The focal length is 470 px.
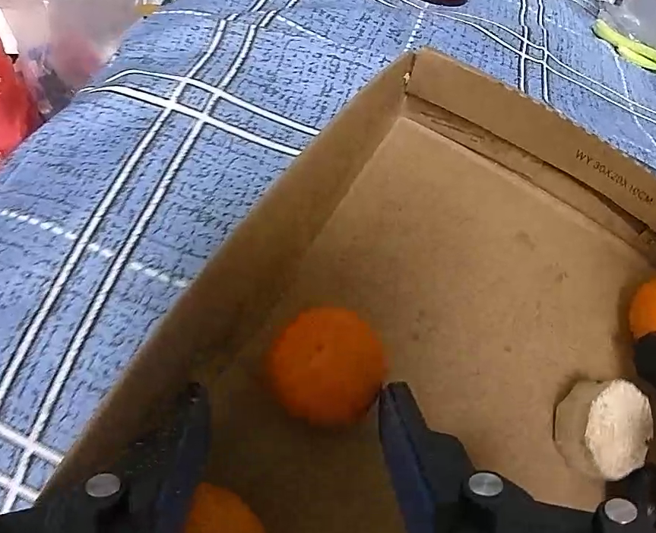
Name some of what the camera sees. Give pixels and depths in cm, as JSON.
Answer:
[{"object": "pale chunk", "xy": [606, 429], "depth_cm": 11.9}]

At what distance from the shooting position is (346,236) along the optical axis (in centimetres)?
16.9

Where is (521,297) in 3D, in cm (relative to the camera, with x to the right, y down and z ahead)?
(7.3, 1.1, 16.5)

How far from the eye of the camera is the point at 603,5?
1.015 feet

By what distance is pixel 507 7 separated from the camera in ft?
0.953

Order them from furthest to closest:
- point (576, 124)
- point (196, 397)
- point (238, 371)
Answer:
1. point (576, 124)
2. point (238, 371)
3. point (196, 397)

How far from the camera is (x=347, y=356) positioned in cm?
12.0

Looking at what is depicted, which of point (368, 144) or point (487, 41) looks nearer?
point (368, 144)

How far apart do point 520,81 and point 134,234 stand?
0.221 m

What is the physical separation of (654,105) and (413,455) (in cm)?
32.3

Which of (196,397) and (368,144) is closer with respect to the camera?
(196,397)

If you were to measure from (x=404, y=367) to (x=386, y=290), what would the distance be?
1.09 inches

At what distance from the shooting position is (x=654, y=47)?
292 mm

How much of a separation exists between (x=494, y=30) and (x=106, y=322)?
27.3 cm

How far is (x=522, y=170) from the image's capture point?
0.634 feet

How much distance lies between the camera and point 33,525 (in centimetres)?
6.2

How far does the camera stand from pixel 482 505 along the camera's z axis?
2.74 inches

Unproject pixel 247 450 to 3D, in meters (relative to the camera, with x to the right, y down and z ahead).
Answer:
(-0.023, 0.053, 0.127)
